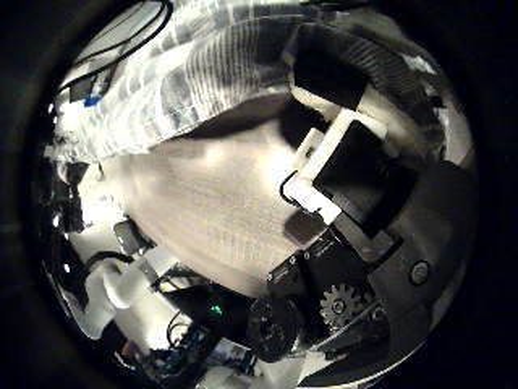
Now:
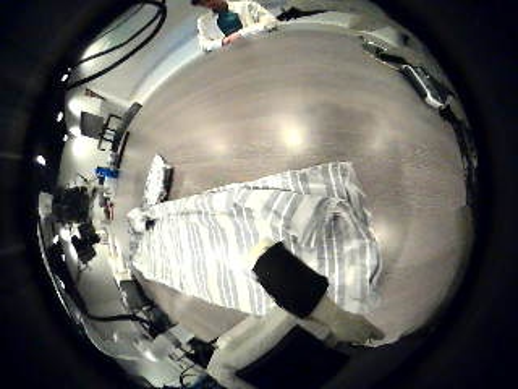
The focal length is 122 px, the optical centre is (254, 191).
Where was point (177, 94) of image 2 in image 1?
out of view
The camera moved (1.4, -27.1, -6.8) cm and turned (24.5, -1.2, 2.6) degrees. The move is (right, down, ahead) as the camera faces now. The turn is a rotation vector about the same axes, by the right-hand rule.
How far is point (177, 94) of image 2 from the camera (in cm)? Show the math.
Match in image 1: out of view, so can't triangulate
Depth by eye ≈ 36.7 cm
